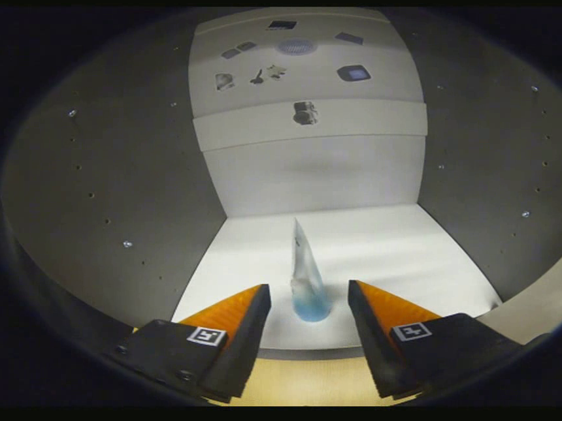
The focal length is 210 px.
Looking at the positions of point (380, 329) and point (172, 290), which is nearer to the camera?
point (380, 329)

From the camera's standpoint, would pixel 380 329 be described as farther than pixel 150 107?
No

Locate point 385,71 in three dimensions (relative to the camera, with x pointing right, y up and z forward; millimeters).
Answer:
(154, 255, 236)

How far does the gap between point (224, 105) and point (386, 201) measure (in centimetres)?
34.8

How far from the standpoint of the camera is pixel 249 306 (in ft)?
0.39

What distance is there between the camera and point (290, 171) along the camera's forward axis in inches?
14.27

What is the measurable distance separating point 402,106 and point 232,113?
10.86 inches

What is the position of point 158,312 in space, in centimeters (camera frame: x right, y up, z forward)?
(-14.6, -13.1, 19.0)

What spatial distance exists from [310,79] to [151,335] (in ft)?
1.21

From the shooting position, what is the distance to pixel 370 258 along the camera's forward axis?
0.25 meters

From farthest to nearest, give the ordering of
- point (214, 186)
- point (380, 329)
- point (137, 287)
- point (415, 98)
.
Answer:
point (214, 186)
point (415, 98)
point (137, 287)
point (380, 329)

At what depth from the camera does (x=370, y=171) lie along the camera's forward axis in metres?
0.34

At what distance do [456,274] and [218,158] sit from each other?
41.1 centimetres

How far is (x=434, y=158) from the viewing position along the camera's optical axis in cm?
26.6

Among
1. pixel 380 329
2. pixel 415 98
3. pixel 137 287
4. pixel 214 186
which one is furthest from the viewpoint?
pixel 214 186

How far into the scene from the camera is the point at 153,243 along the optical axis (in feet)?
0.72

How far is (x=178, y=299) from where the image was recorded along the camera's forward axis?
23.2 cm

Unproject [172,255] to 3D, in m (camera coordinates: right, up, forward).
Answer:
(-0.143, -0.065, 0.248)

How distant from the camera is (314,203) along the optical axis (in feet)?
1.28

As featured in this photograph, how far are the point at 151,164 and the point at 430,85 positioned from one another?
417mm

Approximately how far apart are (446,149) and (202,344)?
1.160 feet

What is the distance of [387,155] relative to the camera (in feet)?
1.06
